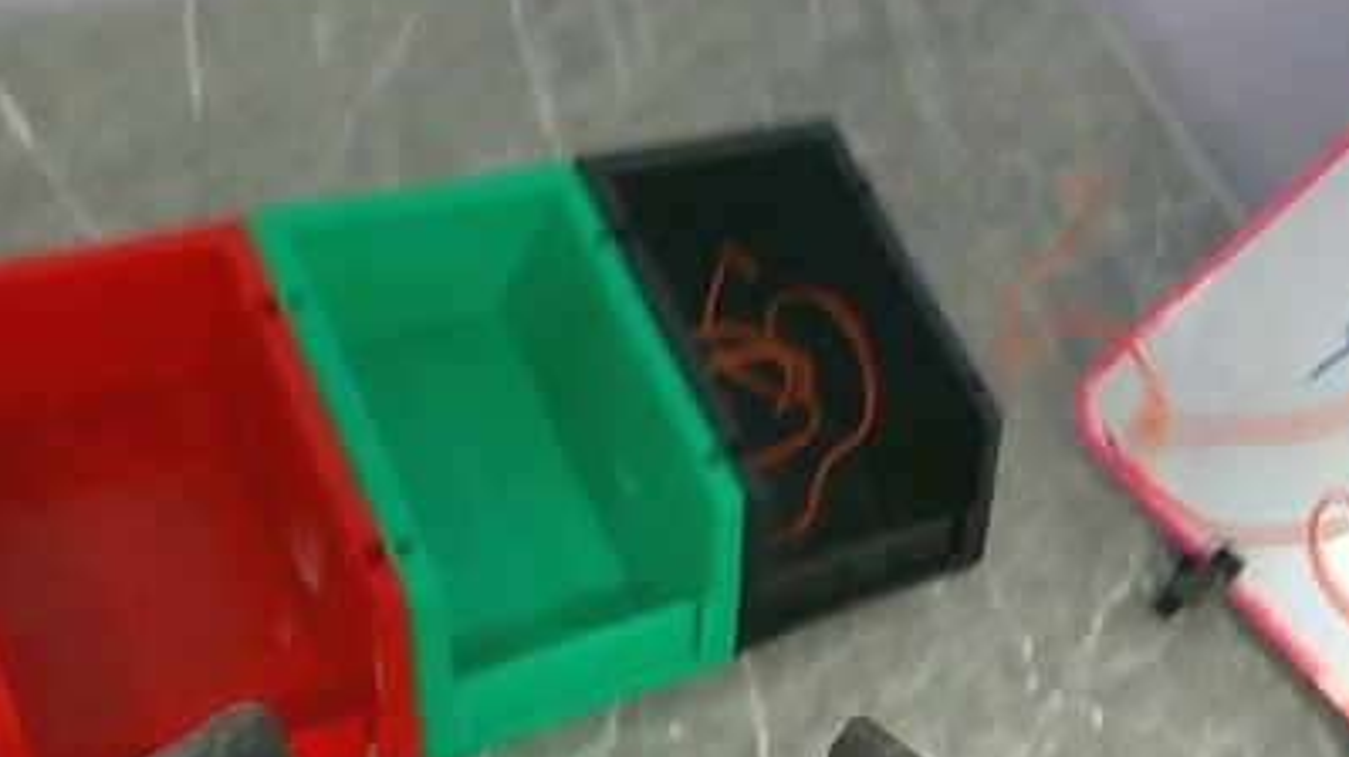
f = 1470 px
I need the red plastic bin @ 163,572 at the green plastic bin @ 512,403. Do I move it left or right in the picture?

Right

Vertically in the frame, which direction is the red plastic bin @ 163,572 from the green plastic bin @ 512,403: down or up?

Down

Getting the green plastic bin @ 512,403 to the black bin @ 759,190 means moving it which way on screen, right or left?

Right

Which way, up or down in the image, would the red plastic bin @ 163,572 have to slide to end up at the black bin @ 759,190?

Up

